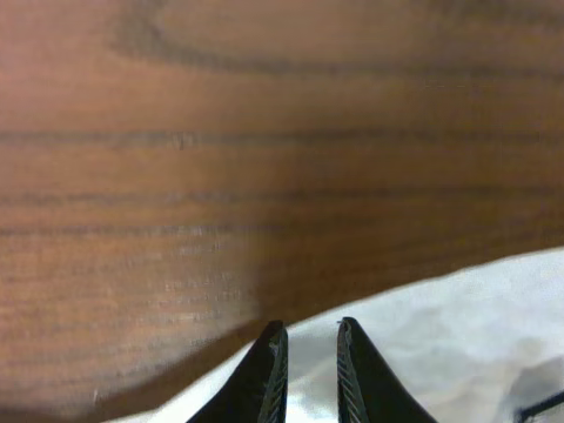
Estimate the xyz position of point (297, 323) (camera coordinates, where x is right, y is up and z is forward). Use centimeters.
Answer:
(0.5, -3.3, 11.3)

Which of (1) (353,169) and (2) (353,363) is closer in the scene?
(2) (353,363)

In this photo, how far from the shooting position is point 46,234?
0.403 feet

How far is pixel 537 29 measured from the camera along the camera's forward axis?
10.7 cm

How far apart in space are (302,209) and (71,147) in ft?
0.245

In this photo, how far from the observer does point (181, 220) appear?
0.118 meters

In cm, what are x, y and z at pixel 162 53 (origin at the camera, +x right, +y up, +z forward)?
(-3.7, 4.9, 12.1)

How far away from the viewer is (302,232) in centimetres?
11.4

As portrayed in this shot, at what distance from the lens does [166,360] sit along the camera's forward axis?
0.117 meters

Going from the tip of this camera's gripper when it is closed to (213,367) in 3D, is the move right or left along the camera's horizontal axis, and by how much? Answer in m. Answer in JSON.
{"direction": "left", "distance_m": 0.027}

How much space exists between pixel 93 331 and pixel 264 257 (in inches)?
2.24

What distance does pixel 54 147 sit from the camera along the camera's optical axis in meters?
0.124

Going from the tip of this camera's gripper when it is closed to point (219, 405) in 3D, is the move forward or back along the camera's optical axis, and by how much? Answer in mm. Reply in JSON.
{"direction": "back", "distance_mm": 37}

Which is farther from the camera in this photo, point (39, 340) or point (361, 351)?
point (39, 340)

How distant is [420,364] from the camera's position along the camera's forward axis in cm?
11.0

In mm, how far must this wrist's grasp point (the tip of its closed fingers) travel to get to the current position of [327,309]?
19

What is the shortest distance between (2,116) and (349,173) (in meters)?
0.110

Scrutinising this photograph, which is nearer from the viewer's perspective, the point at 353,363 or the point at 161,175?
the point at 353,363

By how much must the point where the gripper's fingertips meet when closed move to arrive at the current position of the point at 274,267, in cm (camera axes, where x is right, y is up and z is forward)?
(-0.9, 1.8, 2.0)

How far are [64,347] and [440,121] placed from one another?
0.434 feet

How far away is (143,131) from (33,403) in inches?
3.52

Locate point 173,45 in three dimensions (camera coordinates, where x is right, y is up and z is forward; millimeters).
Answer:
(-33, 52, 120)

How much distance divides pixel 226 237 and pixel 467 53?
0.091 meters

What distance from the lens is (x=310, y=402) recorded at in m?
0.111

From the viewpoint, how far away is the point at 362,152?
0.112 meters
